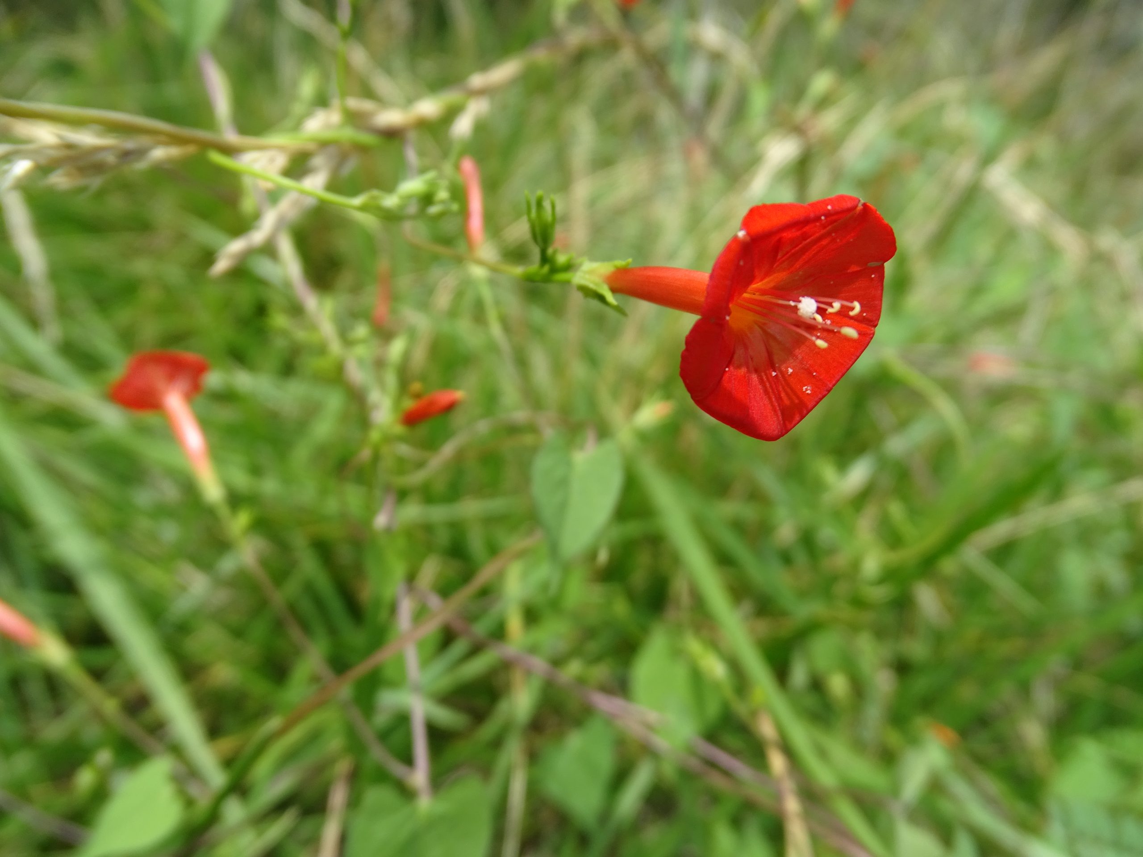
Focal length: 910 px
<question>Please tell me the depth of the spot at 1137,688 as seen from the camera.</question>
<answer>0.188 m</answer>
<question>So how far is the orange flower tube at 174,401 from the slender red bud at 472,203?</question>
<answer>0.058 m</answer>
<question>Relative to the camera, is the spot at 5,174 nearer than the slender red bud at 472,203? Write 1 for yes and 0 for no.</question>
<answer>1</answer>
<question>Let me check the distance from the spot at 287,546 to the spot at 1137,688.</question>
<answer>0.179 m</answer>
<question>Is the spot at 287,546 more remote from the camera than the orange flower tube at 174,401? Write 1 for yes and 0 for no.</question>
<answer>1</answer>
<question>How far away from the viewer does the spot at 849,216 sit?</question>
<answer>0.094 m</answer>
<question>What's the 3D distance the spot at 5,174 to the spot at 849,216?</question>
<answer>0.086 m</answer>
